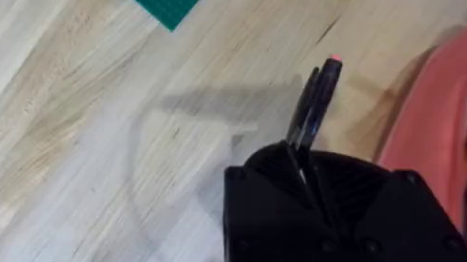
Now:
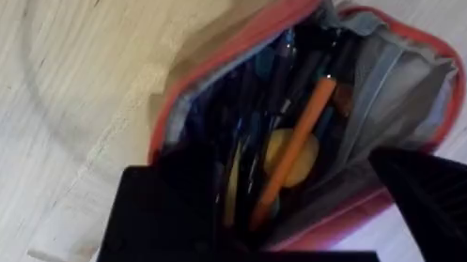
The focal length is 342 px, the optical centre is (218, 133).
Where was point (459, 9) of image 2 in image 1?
out of view
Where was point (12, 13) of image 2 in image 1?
[258, 50]
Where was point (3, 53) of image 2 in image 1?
[246, 75]
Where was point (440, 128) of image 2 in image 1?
out of view
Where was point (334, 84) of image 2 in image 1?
out of view
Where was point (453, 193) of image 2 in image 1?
on the gripper
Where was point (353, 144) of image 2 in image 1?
out of view
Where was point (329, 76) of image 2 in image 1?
out of view
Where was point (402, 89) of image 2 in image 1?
out of view
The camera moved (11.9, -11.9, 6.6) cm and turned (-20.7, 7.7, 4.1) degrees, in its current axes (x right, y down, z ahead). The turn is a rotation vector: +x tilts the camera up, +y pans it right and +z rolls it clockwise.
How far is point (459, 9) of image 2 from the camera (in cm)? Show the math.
Same point in image 1: out of view, so can't triangulate
Estimated depth: about 23.6 cm
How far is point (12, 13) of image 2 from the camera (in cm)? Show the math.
Same point in image 1: (258, 50)
Lens distortion: small
With the camera's turn undone = (258, 50) rotated by (20.7, -7.7, -4.1) degrees = (202, -101)
Disparity in x = 202 - 12 = 190 px
Pixels from centre = 202 - 218 = -16 px
Depth = (focal length * move right - pixels from centre * move ahead) / disparity = (342 * 11.9 - (-16) * 6.6) / 190 = (4069.8 - (-105.6)) / 190 = 4175.4 / 190 = 22.0 cm
